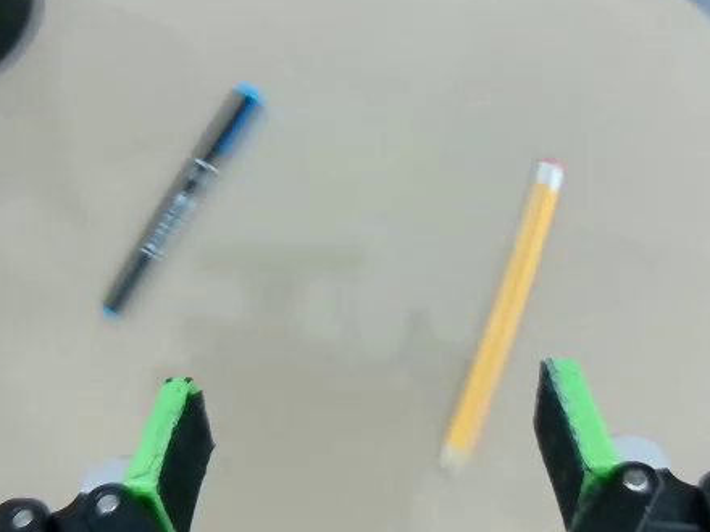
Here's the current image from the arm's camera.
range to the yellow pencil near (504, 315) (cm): 30.6
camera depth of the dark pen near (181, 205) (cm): 27.9
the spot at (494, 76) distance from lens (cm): 31.1
